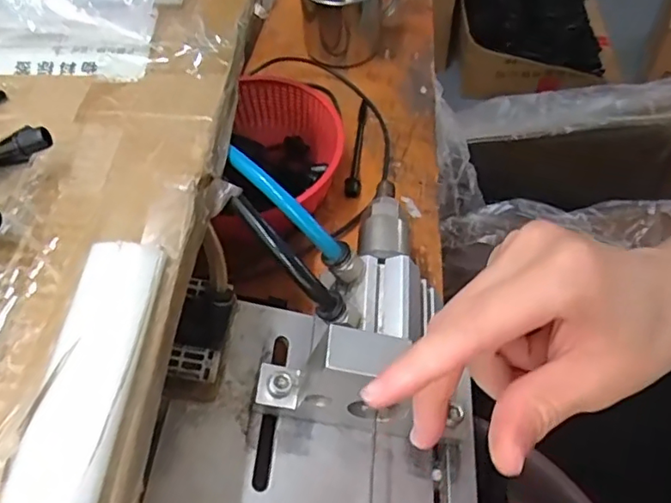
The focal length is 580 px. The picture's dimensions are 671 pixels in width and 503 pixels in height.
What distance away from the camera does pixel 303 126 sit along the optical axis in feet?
1.472

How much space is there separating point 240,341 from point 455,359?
0.147 metres

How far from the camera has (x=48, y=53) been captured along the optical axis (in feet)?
0.944

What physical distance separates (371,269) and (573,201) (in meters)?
0.868

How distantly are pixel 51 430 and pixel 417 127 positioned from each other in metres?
0.343

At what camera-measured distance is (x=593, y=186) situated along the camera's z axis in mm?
1002

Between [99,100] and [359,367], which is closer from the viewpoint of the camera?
[359,367]

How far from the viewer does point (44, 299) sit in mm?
215

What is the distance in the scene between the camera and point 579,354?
0.656 ft

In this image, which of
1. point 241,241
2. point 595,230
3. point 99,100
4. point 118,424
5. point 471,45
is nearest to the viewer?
point 118,424

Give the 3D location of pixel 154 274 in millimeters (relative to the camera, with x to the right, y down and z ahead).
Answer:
(-66, 8, 213)

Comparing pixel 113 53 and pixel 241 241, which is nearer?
pixel 113 53

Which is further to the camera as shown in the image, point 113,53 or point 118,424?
point 113,53

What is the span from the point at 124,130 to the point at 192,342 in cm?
10.3

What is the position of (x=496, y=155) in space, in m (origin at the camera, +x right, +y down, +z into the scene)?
(0.260, -0.155, 0.920)

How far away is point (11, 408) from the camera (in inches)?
7.68

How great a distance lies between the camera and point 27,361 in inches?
8.01

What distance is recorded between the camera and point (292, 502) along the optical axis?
27.1cm

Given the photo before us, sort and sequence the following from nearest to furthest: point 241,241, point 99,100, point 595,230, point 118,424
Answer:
1. point 118,424
2. point 99,100
3. point 241,241
4. point 595,230

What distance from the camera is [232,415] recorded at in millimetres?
282

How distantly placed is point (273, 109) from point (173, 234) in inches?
9.64

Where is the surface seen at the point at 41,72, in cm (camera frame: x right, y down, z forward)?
(-14.5, -8.8, 28.2)

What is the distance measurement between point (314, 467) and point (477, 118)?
824 mm
